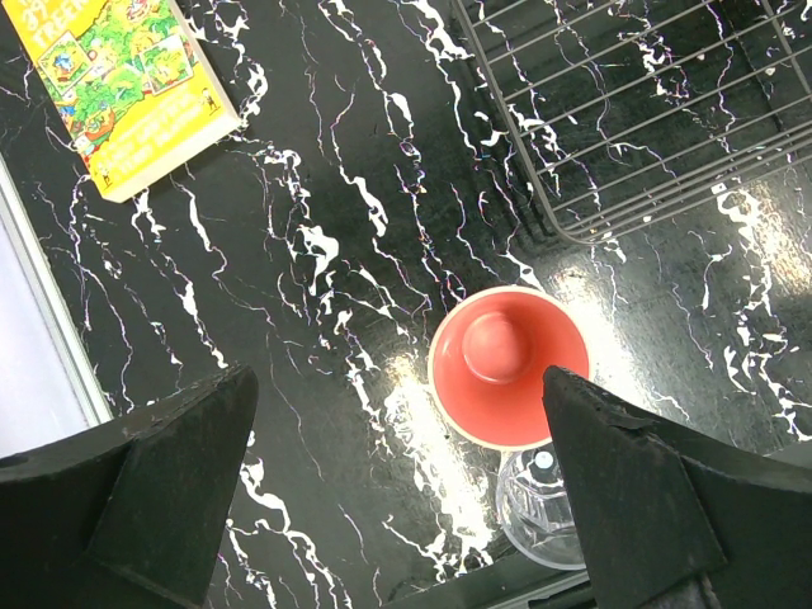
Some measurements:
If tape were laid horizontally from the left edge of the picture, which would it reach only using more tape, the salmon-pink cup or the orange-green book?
the salmon-pink cup
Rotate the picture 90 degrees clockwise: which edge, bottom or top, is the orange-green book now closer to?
top
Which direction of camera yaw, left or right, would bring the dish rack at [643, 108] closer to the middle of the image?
right
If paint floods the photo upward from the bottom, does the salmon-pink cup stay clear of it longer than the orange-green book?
no
